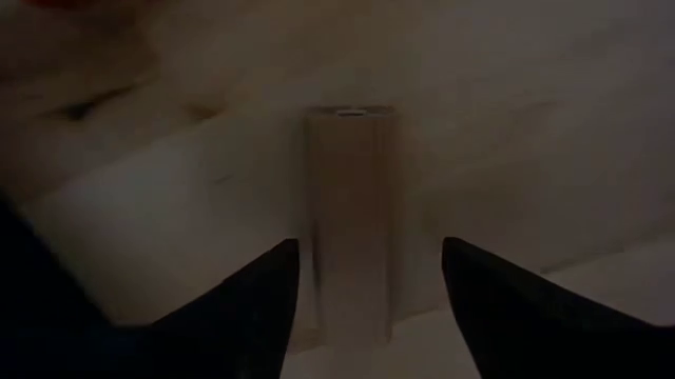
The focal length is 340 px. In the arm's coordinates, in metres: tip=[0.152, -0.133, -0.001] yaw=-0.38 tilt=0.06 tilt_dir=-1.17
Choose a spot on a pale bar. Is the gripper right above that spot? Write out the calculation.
Pale bar: pixel (351, 220)
Spot straight below the gripper: (369, 243)
Error right in the image ≈ -0.006 m
Error up in the image ≈ 0.008 m
Image right, in the arm's axes = (cos(yaw), sin(yaw)) = (cos(-0.38), sin(-0.38)) = (0.929, -0.371)
Image up, in the arm's axes = (-sin(yaw), cos(yaw)) = (0.371, 0.929)
Move = error right × image right + error up × image up = -0.006 × (0.929, -0.371) + 0.008 × (0.371, 0.929) = (-0.003, 0.010) m
New position = tip + move = (0.152, -0.133) + (-0.003, 0.010) = (0.149, -0.123) m
Length of the move = √((-0.003)² + 0.010²) = 0.010 m
Lined up (within 0.02 m)? 0.010 < 0.02, so yes
